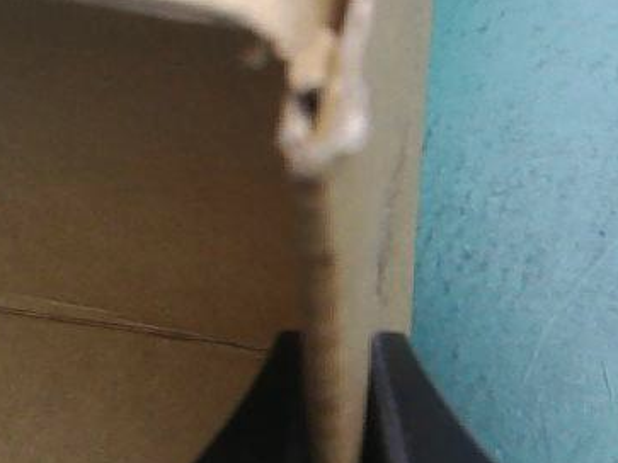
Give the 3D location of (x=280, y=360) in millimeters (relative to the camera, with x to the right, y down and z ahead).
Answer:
(-4, 16, 110)

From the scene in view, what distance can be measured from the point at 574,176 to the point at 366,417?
258 mm

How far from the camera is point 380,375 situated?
105 millimetres

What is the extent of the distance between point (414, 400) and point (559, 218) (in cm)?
24.6

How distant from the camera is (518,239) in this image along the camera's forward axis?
1.079 ft

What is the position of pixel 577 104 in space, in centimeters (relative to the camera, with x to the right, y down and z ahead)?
(11.1, -5.2, 34.1)

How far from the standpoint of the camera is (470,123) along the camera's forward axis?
13.68 inches

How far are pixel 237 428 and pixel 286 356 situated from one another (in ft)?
0.062

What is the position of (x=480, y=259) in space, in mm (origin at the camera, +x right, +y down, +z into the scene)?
(67, 11, 330)

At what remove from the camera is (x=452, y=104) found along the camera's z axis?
35.2 cm

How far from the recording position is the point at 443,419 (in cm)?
9.5

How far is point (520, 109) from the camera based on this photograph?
34.5 cm

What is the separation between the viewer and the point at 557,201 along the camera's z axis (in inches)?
13.00

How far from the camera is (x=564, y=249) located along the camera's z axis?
32.4cm

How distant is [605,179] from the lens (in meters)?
0.329
